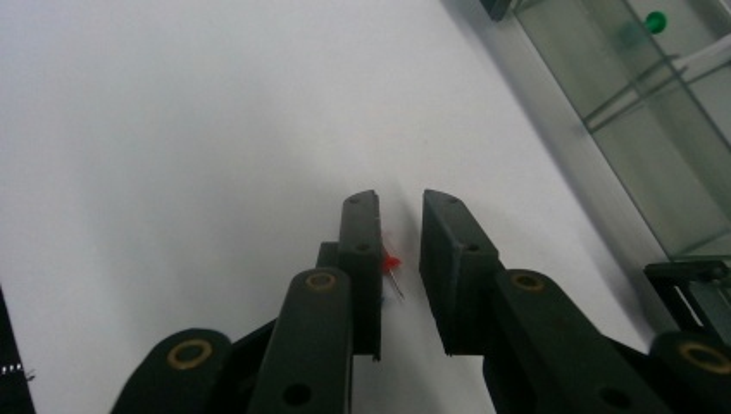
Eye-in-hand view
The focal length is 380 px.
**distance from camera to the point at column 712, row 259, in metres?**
0.093 m

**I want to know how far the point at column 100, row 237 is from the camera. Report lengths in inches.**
5.1 in

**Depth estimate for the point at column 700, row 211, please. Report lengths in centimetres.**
9.0 cm

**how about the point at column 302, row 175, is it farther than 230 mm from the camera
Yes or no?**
No

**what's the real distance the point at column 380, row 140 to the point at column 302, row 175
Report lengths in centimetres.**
2.9 cm

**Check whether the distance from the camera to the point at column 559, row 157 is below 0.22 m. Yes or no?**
Yes

